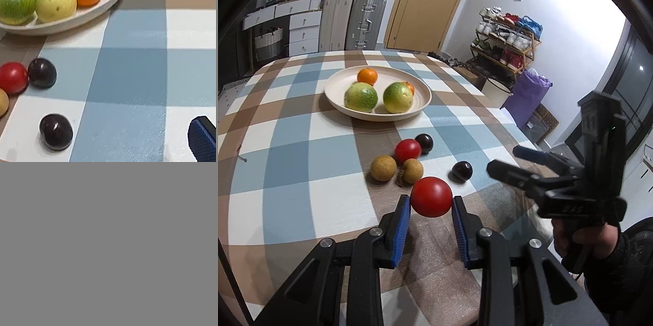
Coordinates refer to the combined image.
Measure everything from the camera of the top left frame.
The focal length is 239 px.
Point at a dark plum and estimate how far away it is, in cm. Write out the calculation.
Pixel: (56, 131)
Opposite edges: (39, 132), (73, 132)
Span in the image = 73 - 39 = 34 px
True span ≈ 2.4 cm
Distance = focal length · true span / span in the image = 239 · 2.4 / 34 = 16.9 cm
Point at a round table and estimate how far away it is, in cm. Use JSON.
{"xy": [214, 32], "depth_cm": 22.0}
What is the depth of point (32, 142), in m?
0.175
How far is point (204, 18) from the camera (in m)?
0.237
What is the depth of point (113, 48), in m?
0.234
